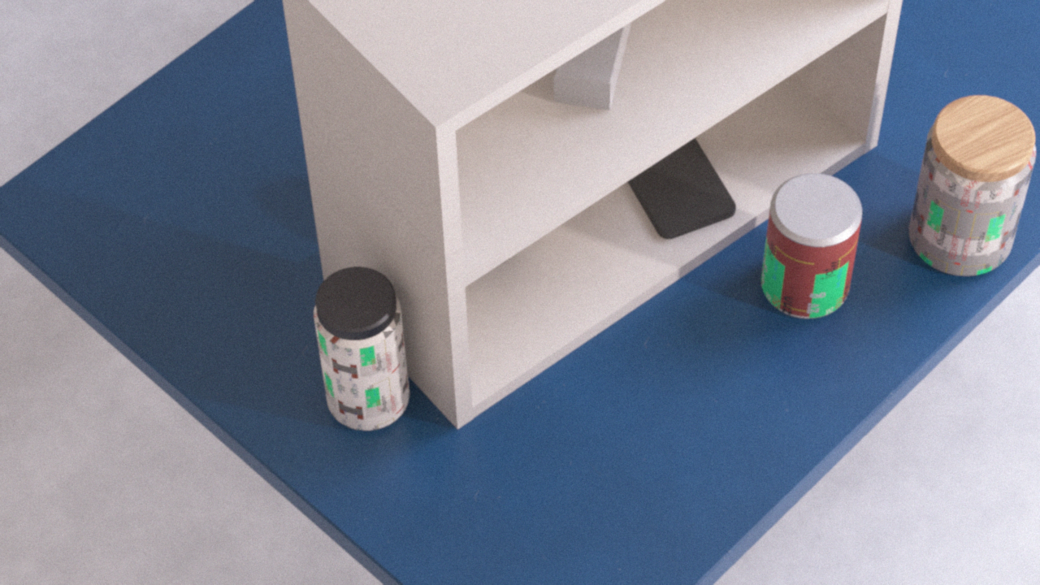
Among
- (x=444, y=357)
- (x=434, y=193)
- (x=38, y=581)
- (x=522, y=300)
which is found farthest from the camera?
(x=38, y=581)

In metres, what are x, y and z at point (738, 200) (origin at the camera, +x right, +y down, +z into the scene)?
(0.188, -0.079, 1.988)

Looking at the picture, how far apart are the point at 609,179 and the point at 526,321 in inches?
7.73

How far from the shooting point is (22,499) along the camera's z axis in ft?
8.45

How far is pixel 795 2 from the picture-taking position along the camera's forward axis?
187.0 cm

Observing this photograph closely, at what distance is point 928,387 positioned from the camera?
2.64 m

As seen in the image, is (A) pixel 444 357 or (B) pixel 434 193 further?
(A) pixel 444 357

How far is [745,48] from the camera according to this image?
1843 mm

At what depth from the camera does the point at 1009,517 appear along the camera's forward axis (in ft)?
8.35

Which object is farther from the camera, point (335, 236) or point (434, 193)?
point (335, 236)

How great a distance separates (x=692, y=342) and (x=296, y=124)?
417 millimetres

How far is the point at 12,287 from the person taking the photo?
9.003 ft

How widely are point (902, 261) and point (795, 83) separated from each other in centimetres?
20.2

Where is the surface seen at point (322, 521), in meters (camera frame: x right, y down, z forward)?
(-0.157, 0.182, 1.841)

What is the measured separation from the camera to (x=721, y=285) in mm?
1956

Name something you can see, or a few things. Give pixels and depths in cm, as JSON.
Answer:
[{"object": "can", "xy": [811, 244], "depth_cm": 184.7}]

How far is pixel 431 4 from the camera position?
162.7 cm

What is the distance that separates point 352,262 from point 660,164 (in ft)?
0.99
